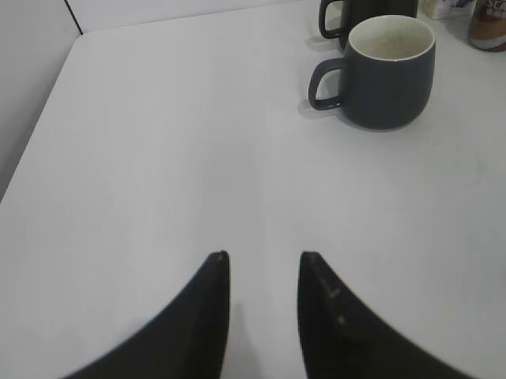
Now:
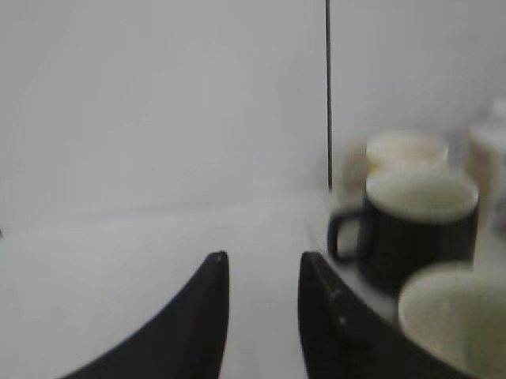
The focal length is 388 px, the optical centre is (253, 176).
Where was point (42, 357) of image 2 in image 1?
[135, 85]
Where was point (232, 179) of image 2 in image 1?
out of view
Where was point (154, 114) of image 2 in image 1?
out of view
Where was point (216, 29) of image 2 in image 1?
out of view
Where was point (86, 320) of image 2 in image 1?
[157, 68]
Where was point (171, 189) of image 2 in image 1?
out of view
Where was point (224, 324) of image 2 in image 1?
on the gripper
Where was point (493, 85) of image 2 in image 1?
out of view
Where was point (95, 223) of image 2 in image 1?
[145, 14]
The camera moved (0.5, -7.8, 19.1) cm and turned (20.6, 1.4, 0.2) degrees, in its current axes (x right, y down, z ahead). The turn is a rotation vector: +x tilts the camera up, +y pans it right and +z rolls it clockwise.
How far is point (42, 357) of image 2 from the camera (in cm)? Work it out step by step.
In image 1: (135, 85)
Lens distortion: small
Without the rotation = (135, 85) rotated by (-20.6, -1.4, -0.2) degrees = (127, 227)
Parallax in y = 227 - 357 = -130 px
Pixels from centre = 227 - 176 = 51 px
Depth = (focal length * move down - pixels from centre * move ahead) / parallax = (388 * (-7.8) - 51 * 19.1) / (-130) = (-3026.4 - 974.1) / (-130) = -4000.5 / (-130) = 30.8 cm
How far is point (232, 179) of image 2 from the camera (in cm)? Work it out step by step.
In image 1: out of view, so can't triangulate
Depth by eye: about 45.5 cm
